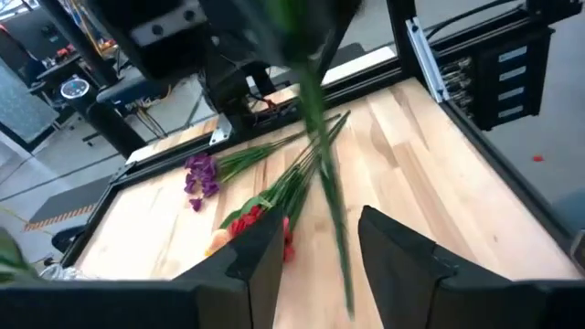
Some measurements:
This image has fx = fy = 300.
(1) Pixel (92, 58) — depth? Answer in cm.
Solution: 91.1 centimeters
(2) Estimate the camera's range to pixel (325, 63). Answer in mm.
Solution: 536 millimeters
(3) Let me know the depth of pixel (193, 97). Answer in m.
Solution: 3.642 meters
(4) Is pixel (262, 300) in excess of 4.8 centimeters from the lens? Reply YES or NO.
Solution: YES
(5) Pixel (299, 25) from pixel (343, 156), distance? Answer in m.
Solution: 0.388 meters
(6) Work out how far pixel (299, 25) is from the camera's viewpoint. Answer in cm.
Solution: 9.7 centimeters
